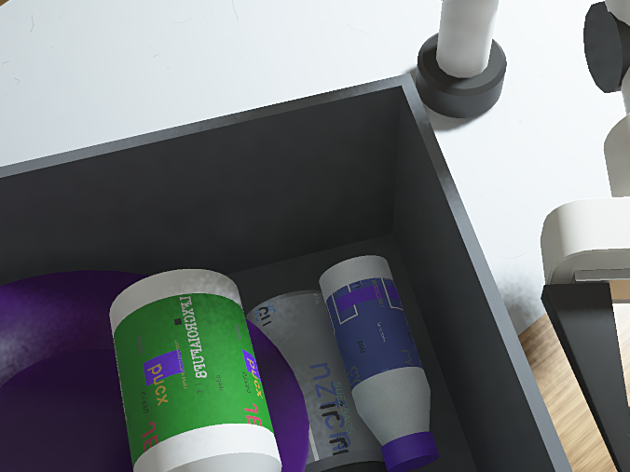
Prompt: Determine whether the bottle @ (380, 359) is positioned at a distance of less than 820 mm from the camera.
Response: yes

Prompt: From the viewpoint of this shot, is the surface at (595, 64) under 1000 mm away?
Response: yes

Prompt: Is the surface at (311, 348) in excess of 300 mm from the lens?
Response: yes

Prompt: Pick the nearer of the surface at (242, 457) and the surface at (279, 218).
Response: surface at (242, 457)

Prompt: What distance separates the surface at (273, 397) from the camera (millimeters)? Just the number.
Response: 523

